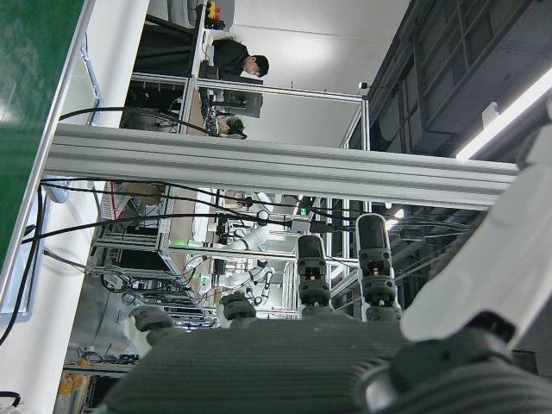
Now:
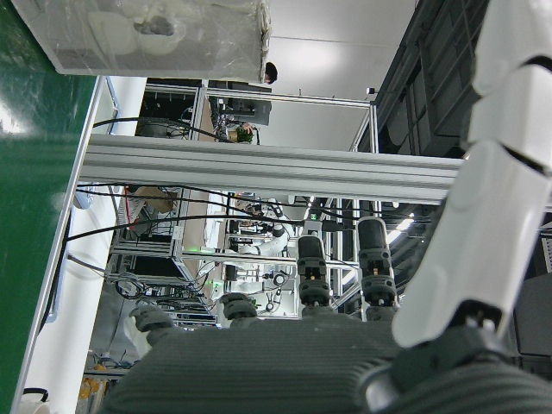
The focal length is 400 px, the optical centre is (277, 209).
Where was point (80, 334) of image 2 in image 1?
[58, 331]
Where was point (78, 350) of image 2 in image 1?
[57, 347]
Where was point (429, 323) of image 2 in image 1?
on the gripper
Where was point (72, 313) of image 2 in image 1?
[49, 310]
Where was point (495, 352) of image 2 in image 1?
on the gripper
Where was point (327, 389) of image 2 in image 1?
on the gripper
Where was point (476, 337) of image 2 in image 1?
on the gripper
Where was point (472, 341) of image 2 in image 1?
on the gripper
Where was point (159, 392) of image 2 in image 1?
on the gripper
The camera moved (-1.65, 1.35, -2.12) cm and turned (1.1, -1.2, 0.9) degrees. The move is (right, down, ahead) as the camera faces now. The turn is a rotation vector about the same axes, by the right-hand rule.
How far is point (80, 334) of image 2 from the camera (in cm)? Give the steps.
Match in image 1: (58, 331)
Lens distortion: small
With the camera's turn undone = (58, 331) rotated by (-1.1, 1.2, -0.9) degrees = (69, 341)
Shift in x = 69 - 80 = -11 px
Pixels from centre = 69 - 277 = -208 px
Depth = (focal length * move right - pixels from centre * move ahead) / shift = (400 * (-1.65) - (-208) * (-2.12)) / (-11) = (-660 - 440.96) / (-11) = -1100.96 / (-11) = 100.1 cm
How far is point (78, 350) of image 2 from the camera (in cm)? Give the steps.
Match in image 1: (57, 347)
Lens distortion: small
With the camera's turn undone = (57, 347) rotated by (-1.1, 1.2, -0.9) degrees = (69, 357)
Shift in x = 69 - 78 = -9 px, too small to triangulate
Depth ~ 100.3 cm
